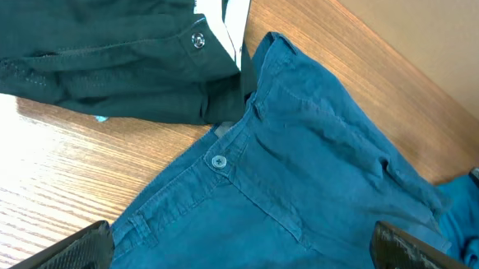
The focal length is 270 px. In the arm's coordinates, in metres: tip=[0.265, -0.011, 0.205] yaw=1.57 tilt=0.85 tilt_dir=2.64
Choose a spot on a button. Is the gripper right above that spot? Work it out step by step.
Button: pixel (219, 160)
Going straight down, the gripper lands at: (144, 217)
Offset right in the picture ≈ 0.079 m
Offset up in the picture ≈ 0.068 m
Picture right, in the arm's axes = (cos(yaw), sin(yaw)) = (cos(1.57), sin(1.57)) = (0.001, 1.000)
Picture up, in the arm's axes = (-sin(yaw), cos(yaw)) = (-1.000, 0.001)
Move = offset right × picture right + offset up × picture up = 0.079 × (0.001, 1.000) + 0.068 × (-1.000, 0.001) = (-0.068, 0.079) m
Goal = tip + move = (0.265, -0.011) + (-0.068, 0.079) = (0.197, 0.068) m
Distance to move = √((-0.068)² + 0.079²) = 0.104 m
Lined up (within 0.02 m)? 0.104 ≥ 0.02, so no
